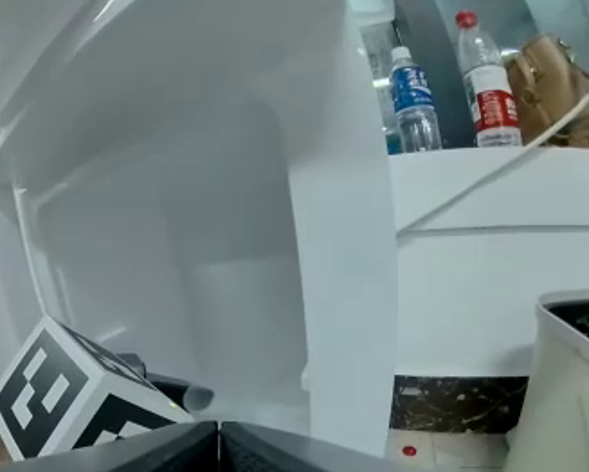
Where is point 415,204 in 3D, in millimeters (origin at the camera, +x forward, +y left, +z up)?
(326, -141, 39)

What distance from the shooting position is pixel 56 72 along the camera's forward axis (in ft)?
0.291

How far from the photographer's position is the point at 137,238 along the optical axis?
0.921 ft

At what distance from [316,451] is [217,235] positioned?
26.4 cm

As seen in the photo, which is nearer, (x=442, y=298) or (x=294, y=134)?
(x=294, y=134)

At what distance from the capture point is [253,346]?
1.023 feet

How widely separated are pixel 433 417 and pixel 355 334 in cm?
33.6

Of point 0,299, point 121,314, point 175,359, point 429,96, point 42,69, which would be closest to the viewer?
point 42,69

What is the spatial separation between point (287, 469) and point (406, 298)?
0.303m

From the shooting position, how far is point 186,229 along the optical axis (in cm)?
31.3

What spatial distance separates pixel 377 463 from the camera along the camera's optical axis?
6.5 cm

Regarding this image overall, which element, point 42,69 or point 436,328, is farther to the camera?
point 436,328

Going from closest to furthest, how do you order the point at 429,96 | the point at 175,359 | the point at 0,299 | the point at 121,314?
the point at 0,299
the point at 121,314
the point at 175,359
the point at 429,96

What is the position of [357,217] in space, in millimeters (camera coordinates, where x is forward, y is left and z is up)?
(106, -24, 7)

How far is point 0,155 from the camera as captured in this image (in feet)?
0.394

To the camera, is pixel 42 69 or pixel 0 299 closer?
pixel 42 69

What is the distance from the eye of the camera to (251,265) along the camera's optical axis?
30.1 cm

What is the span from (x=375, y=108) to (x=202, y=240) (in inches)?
10.14

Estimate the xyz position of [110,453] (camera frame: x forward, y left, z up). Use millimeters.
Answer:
(51, 52, -63)

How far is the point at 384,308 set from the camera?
0.352ft

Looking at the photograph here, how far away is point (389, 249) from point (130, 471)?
113 mm

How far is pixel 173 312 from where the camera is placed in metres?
0.317

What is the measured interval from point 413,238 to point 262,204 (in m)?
0.182
